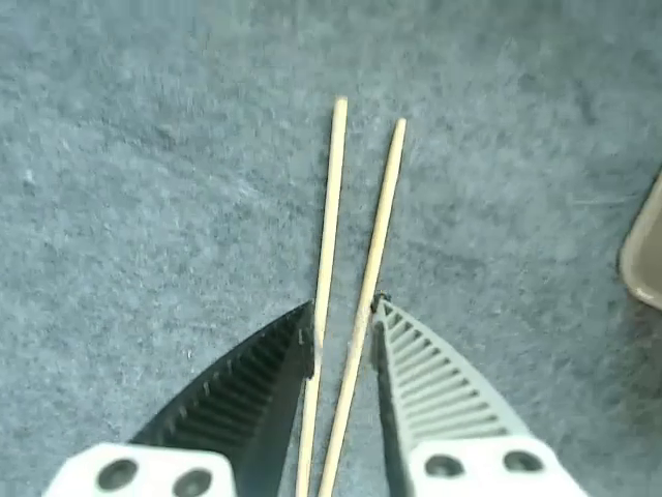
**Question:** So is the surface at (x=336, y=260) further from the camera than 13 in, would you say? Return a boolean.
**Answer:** False

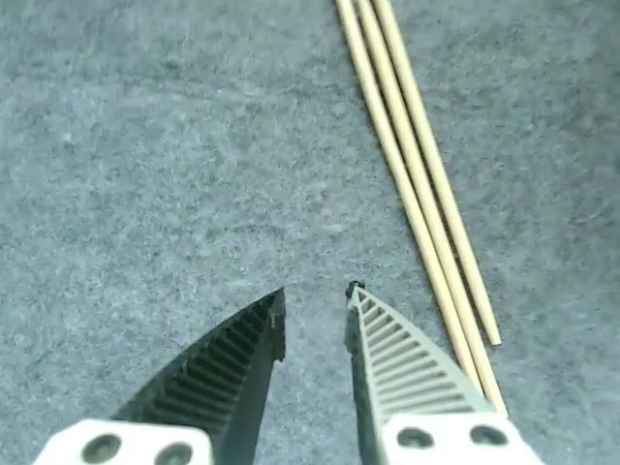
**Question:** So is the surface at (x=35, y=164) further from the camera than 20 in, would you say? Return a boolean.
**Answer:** False

